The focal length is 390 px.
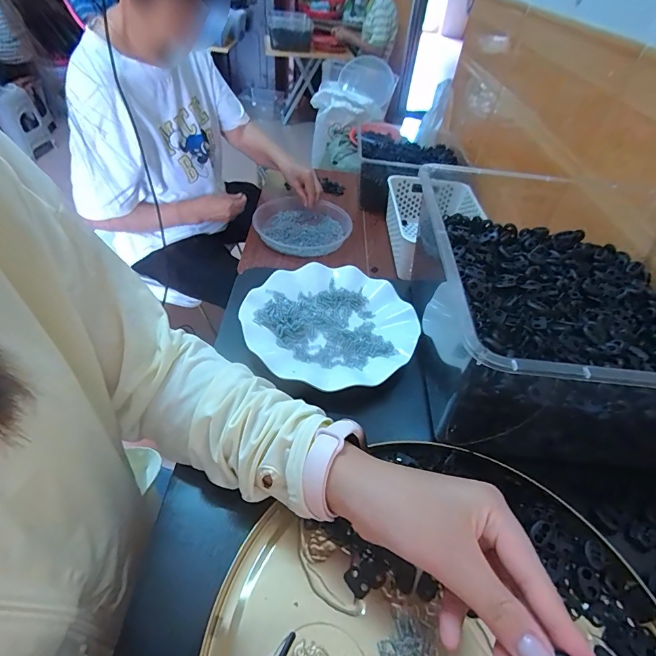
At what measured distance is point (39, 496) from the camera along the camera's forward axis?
18.9 cm

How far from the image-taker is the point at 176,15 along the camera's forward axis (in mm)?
760

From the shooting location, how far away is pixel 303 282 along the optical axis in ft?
1.567

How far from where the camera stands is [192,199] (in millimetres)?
1009

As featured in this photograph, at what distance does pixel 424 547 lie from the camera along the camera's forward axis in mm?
211

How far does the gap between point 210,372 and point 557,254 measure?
406 mm

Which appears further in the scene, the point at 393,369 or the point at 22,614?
the point at 393,369

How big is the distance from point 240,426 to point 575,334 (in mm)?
291

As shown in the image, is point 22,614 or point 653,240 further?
point 653,240

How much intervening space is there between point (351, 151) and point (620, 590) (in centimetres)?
149.1

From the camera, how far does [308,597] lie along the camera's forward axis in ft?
0.863

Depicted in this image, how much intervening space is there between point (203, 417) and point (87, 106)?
32.43 inches

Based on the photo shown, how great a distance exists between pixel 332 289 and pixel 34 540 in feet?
1.174

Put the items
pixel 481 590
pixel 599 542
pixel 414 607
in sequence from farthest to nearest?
pixel 599 542, pixel 414 607, pixel 481 590

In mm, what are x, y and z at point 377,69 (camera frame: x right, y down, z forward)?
(223, -1158, 1755)

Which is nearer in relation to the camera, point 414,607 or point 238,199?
point 414,607

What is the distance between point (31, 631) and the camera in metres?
0.171

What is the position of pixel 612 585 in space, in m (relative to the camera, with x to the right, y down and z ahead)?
(0.202, 0.183, 0.282)

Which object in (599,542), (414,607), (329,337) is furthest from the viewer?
(329,337)

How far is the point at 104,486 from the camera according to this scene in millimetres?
250

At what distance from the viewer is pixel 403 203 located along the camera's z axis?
104.6 centimetres

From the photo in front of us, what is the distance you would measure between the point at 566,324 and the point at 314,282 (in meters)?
0.267

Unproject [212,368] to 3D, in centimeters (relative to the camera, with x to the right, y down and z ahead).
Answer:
(-9.1, 3.2, 31.0)
